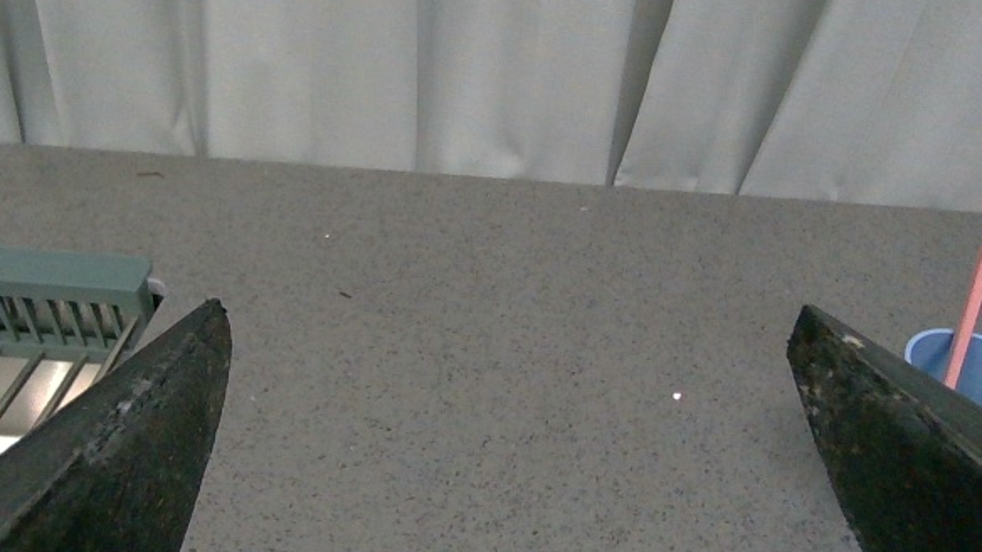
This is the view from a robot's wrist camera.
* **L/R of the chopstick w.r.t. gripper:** Right.
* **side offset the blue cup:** Right 24.4 centimeters.
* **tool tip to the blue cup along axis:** 18.4 centimeters.
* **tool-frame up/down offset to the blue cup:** Down 17.2 centimeters.
